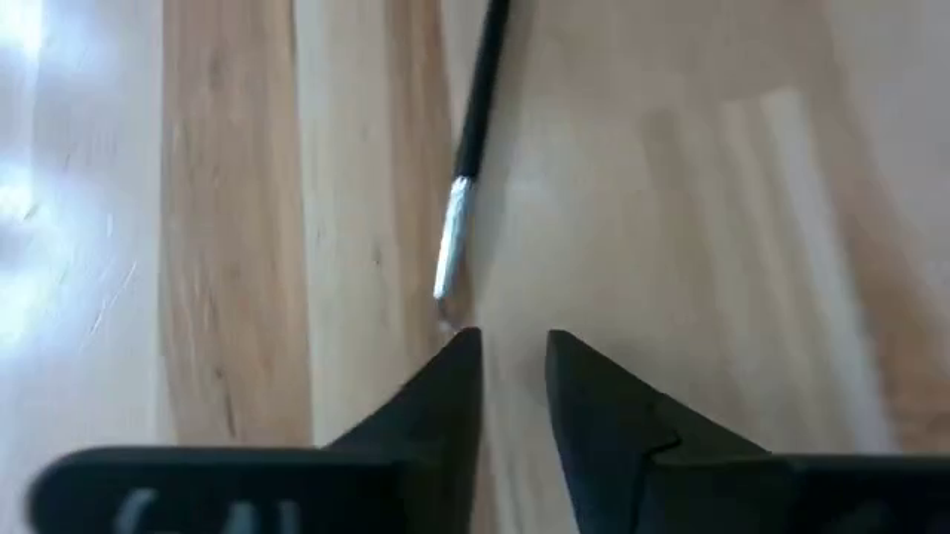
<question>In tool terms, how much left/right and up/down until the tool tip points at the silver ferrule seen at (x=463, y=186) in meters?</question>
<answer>Left: 0.014 m, then up: 0.033 m</answer>
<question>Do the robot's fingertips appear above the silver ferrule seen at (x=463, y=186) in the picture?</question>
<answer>No</answer>
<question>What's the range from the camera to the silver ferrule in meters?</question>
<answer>0.127 m</answer>
